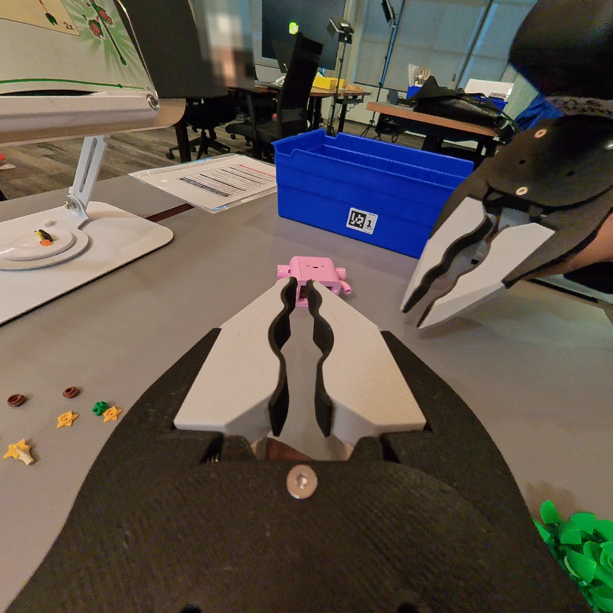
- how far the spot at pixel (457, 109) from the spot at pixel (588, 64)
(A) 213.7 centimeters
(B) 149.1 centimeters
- (B)
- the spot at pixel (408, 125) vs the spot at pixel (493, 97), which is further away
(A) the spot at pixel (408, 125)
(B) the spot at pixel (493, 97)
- (B)
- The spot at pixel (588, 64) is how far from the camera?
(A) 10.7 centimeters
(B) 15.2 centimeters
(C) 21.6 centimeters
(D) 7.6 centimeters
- (A)
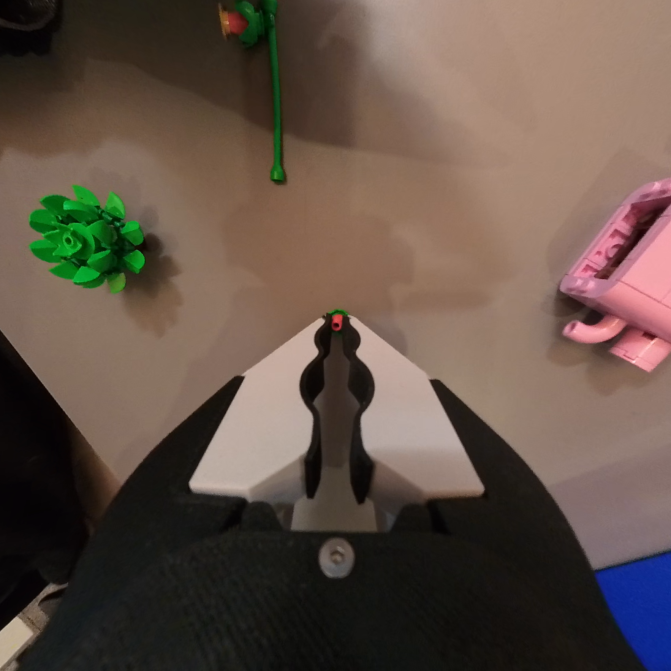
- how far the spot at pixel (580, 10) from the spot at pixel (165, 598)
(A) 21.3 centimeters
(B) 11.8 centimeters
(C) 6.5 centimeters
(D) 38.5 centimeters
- (A)
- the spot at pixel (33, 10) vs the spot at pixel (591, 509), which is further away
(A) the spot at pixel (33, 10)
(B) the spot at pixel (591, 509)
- (B)
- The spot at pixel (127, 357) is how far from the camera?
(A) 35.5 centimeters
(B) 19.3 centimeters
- (B)
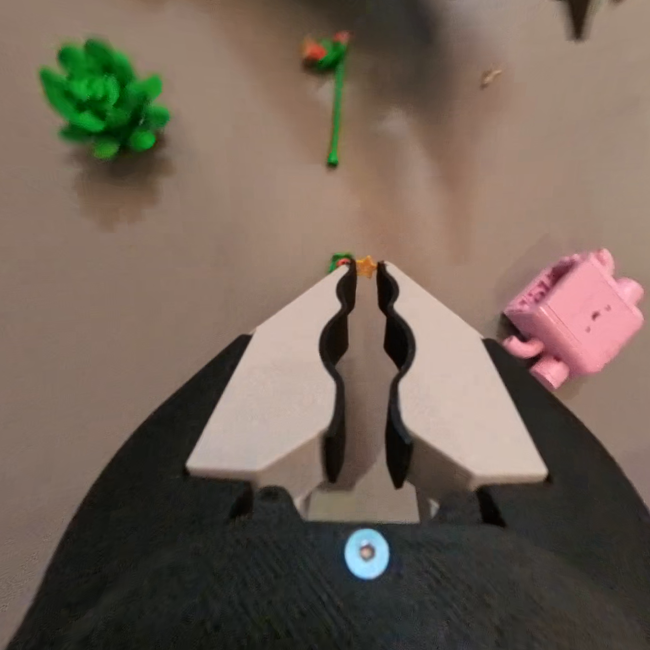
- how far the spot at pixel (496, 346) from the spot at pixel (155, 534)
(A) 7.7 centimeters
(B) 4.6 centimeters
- (A)
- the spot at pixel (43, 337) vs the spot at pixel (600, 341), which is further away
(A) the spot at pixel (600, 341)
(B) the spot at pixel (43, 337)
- (B)
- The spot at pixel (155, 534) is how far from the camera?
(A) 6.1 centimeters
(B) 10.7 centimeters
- (A)
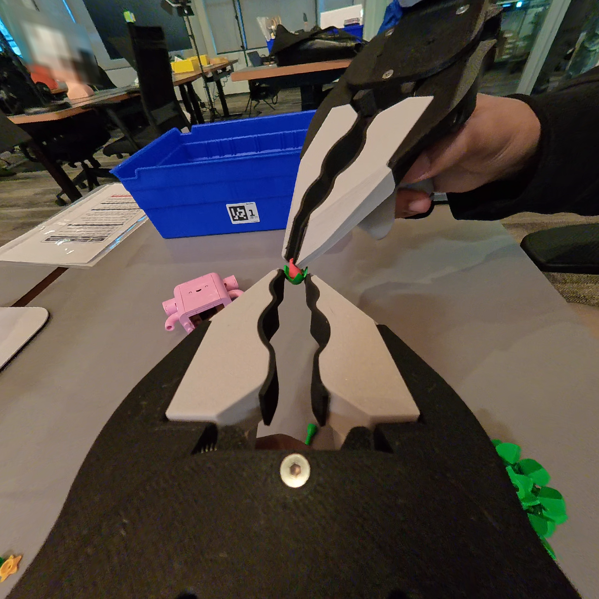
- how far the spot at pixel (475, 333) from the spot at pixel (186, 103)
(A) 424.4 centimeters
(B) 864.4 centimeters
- (A)
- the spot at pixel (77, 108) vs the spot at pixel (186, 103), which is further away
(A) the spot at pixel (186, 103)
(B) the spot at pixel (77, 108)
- (A)
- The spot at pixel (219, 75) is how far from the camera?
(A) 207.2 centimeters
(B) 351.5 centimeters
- (B)
